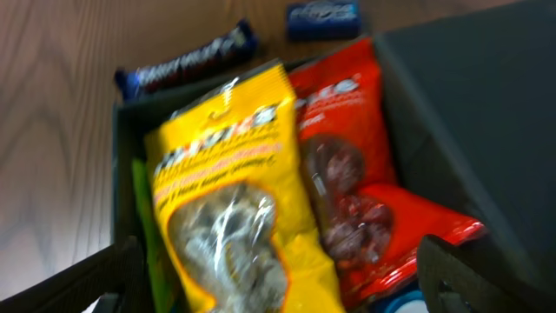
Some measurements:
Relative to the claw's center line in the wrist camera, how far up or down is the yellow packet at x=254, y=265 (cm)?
down 4
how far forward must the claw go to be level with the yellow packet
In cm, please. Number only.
3
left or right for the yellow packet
left
